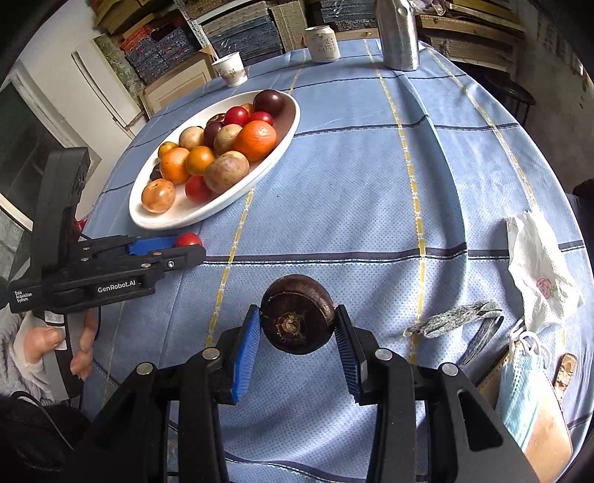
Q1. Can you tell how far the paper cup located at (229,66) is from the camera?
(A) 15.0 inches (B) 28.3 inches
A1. A

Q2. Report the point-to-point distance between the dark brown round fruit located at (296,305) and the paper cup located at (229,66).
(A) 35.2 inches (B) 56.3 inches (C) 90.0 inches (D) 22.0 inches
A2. D

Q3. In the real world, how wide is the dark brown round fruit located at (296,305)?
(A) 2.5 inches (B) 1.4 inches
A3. B

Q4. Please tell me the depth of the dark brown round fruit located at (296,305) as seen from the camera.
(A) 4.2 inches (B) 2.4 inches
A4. A

